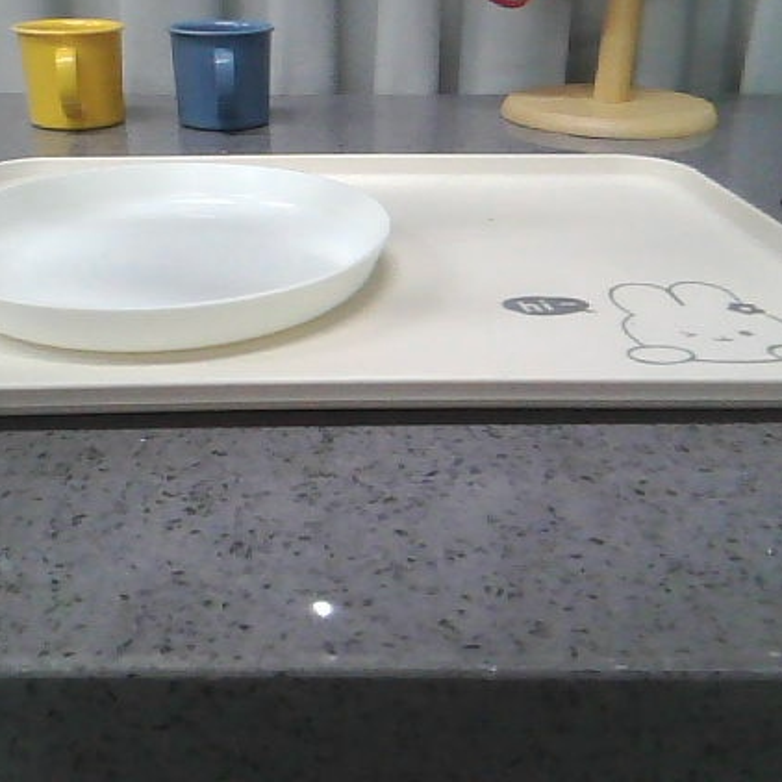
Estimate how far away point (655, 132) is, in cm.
61.5
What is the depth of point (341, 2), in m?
0.803
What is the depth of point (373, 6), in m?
0.794
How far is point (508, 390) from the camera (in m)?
0.260
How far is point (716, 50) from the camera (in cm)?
80.6
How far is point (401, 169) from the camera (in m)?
0.501
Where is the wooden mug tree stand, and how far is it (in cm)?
(612, 108), 66.2 cm
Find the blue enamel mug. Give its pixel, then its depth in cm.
(221, 76), 60.5 cm
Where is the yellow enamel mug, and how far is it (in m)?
(73, 67), 0.602 m
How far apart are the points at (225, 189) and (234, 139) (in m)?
0.196
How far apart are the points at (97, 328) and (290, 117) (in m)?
0.524
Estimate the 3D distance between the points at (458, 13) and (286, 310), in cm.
58.3
